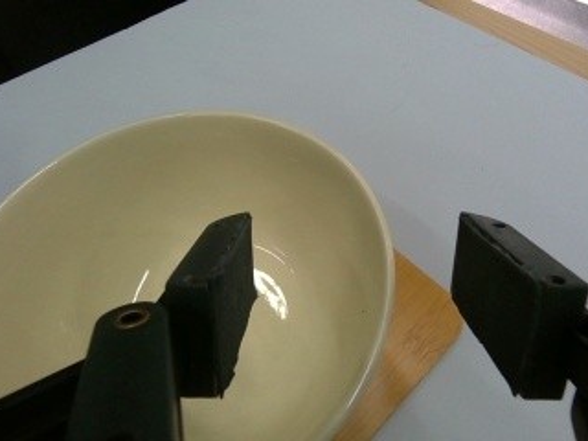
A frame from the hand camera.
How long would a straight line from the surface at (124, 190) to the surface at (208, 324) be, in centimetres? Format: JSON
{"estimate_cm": 10}

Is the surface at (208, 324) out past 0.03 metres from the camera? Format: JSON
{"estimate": true}

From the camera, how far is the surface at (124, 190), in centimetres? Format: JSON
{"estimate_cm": 16}

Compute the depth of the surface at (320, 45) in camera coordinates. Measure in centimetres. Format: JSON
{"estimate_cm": 28}

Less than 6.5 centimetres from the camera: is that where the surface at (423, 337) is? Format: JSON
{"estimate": false}

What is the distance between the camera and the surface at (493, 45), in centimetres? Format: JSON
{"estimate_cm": 27}

